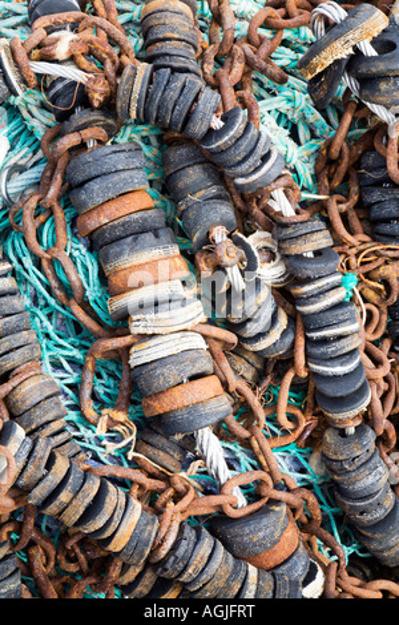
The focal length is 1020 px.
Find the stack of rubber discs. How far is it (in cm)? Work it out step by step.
Pixel: (197, 224)
Edge pixels: (176, 146), (271, 354)
Size in pixels = √((271 - 176)² + (354 - 146)²) = 229 px
True size ≈ 27.8 cm
Depth = focal length · true size / size in pixels = 1020 · 27.8 / 229 = 123.8 cm
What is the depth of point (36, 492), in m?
1.114
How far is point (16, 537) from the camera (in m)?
1.182
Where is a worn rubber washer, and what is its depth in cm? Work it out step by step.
Pixel: (172, 371)
Edge pixels: (133, 382), (210, 358)
Size in pixels = √((210 - 133)² + (382 - 358)²) = 81 px
True size ≈ 9.2 cm
Depth = focal length · true size / size in pixels = 1020 · 9.2 / 81 = 115.9 cm
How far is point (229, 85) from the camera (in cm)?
123.9
